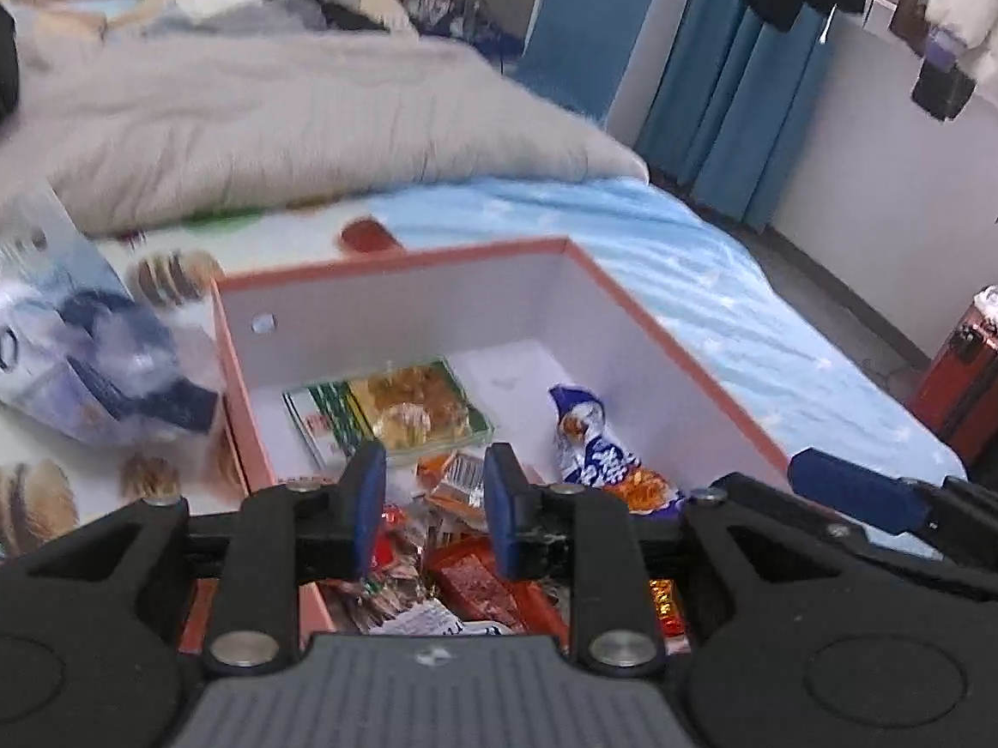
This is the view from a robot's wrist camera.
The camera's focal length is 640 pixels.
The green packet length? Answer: approx. 14.1cm
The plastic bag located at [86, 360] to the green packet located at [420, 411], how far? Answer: approx. 26.0cm
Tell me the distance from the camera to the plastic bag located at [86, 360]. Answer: approx. 38.5cm
